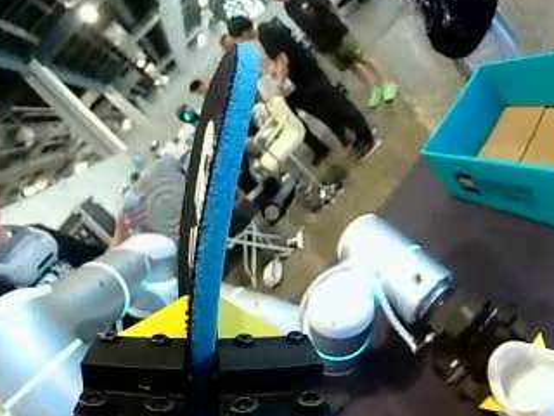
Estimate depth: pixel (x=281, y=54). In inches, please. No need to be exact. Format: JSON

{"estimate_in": 110}

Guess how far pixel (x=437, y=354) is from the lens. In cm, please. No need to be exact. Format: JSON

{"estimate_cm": 47}

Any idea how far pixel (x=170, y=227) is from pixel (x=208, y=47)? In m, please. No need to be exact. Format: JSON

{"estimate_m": 5.01}

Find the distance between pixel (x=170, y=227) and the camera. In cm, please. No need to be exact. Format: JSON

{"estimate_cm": 323}

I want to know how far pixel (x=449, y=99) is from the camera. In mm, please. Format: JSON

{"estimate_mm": 2654}

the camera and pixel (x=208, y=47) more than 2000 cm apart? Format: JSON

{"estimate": false}

